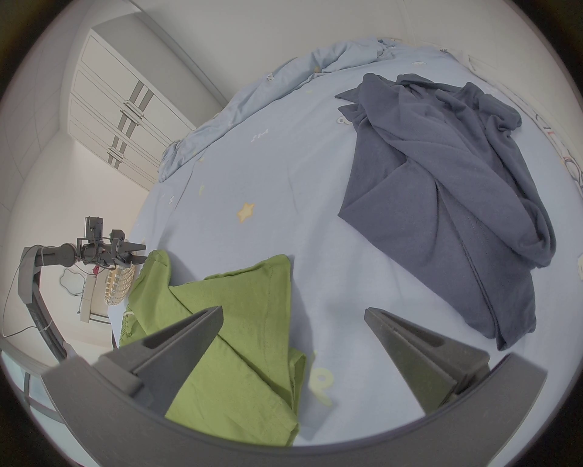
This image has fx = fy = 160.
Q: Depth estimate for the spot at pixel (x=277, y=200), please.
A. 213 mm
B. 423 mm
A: A
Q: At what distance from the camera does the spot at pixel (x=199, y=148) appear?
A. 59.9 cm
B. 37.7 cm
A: A
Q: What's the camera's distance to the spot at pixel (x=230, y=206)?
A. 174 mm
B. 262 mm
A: B
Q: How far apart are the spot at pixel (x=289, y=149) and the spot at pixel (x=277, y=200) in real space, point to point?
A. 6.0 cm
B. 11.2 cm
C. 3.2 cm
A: B
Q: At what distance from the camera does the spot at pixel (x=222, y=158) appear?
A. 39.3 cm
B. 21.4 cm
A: A
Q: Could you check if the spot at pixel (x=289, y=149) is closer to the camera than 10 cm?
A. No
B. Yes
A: A
